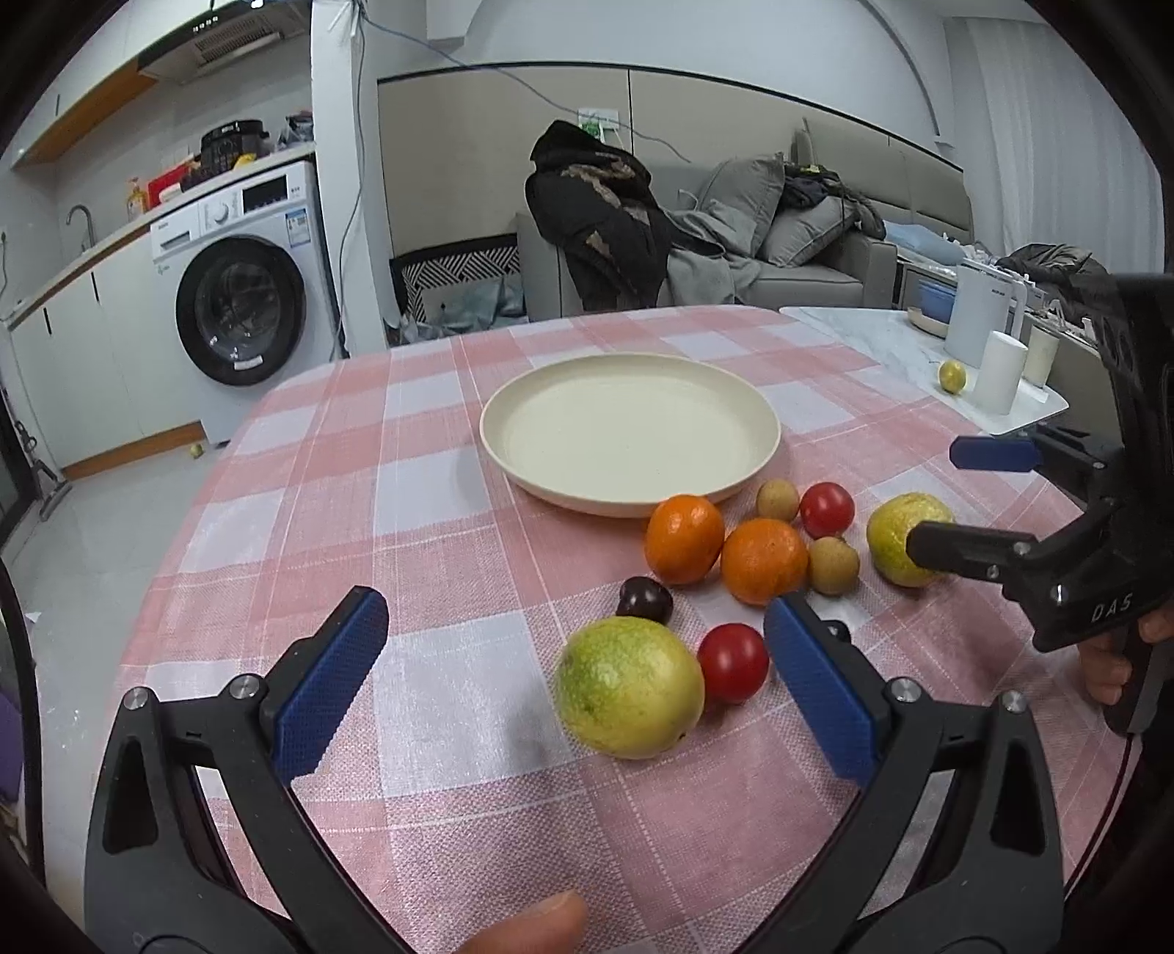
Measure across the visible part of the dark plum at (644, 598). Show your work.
Real span ≈ 2.8 cm
Edge pixels: (619, 593), (674, 604)
Apparent span = √((674 − 619)² + (604 − 593)²) = 56 px
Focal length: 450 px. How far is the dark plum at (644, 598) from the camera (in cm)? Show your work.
Distance = focal length × real span / apparent span = 450 × 2.8 / 56 = 22.5 cm
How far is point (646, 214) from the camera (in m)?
1.35
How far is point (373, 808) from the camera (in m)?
0.14
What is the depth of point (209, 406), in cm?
140.0
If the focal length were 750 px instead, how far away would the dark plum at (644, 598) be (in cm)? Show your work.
Distance = focal length × real span / apparent span = 750 × 2.8 / 56 = 37.5 cm
